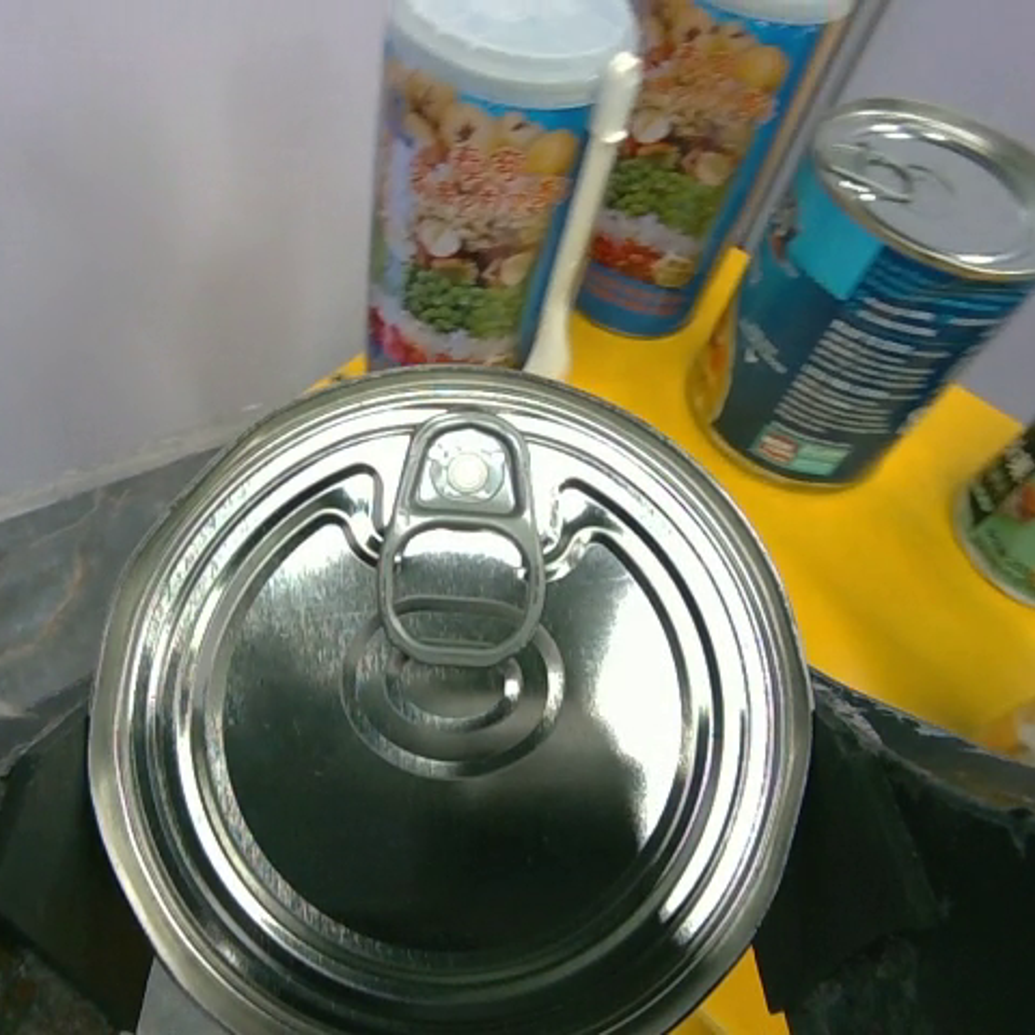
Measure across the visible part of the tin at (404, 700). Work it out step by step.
True size ≈ 8.0 cm
Edge pixels: (93, 700), (811, 700)
Apparent size = 811 - 93 = 718 px
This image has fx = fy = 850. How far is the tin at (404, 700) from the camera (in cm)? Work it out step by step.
Distance from the camera = focal length × true size / apparent size = 850 × 8.0 / 718 = 9.5 cm
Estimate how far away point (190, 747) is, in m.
0.09
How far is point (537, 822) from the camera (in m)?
0.09
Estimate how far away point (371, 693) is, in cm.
9.5
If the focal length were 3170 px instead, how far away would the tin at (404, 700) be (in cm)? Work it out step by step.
Distance from the camera = focal length × true size / apparent size = 3170 × 8.0 / 718 = 35.3 cm
